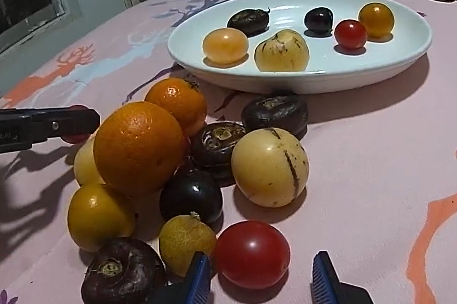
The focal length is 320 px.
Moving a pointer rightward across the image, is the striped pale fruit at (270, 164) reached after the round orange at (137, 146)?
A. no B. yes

B

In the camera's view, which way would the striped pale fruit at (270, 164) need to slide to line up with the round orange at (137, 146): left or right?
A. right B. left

B

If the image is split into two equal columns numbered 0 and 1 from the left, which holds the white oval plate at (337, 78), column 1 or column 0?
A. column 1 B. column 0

A

